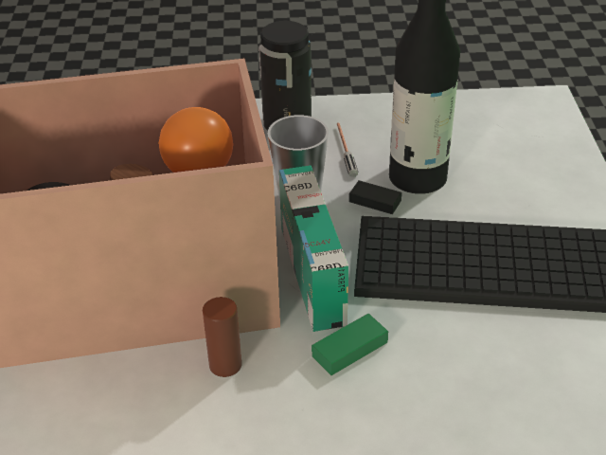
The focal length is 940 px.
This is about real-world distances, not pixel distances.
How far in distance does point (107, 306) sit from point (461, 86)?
2.01 m

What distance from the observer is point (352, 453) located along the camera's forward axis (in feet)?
2.95

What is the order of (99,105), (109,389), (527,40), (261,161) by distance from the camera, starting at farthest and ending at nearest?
(527,40) → (99,105) → (109,389) → (261,161)

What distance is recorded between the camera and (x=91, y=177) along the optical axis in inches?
42.77

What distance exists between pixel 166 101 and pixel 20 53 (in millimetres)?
2113

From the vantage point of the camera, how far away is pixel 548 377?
965 mm

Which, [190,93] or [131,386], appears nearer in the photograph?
[131,386]

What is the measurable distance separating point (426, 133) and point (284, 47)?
0.22 m

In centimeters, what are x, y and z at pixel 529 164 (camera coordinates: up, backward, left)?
(8.3, -124.1, -30.0)

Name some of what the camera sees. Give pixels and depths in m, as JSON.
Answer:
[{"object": "cylinder", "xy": [222, 336], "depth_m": 0.932}, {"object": "block", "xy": [375, 197], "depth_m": 1.168}]

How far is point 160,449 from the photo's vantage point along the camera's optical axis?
2.969ft

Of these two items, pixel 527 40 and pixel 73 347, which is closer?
pixel 73 347

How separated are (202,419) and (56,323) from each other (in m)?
0.18

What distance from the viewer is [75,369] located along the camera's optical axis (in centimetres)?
98.4

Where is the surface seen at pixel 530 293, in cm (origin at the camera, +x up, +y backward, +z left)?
(-7.3, -103.7, -25.2)

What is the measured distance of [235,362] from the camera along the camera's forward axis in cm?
96.4

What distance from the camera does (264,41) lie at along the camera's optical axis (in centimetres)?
121.1

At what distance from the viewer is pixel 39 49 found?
9.811ft
